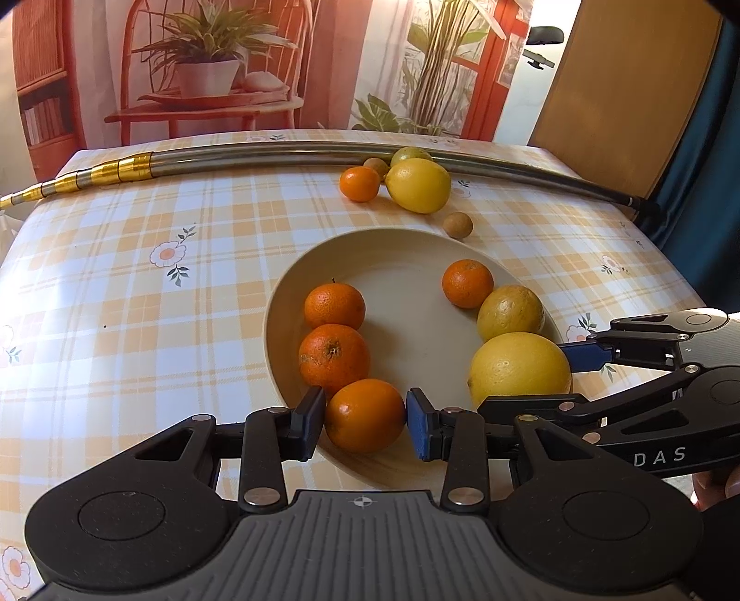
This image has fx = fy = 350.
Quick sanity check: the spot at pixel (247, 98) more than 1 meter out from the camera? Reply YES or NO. NO
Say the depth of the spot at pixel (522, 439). The depth is 0.083 meters.
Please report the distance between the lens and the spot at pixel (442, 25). It's 0.548 meters away.
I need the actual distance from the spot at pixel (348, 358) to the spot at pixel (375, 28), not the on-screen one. I get 0.727 meters.
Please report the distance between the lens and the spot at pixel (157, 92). Looks like 0.537 meters.
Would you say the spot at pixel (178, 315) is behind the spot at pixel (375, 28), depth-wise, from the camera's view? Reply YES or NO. NO
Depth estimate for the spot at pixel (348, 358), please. About 0.171 meters from the camera.
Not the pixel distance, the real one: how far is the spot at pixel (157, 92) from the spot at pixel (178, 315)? That's roughly 0.664 meters.
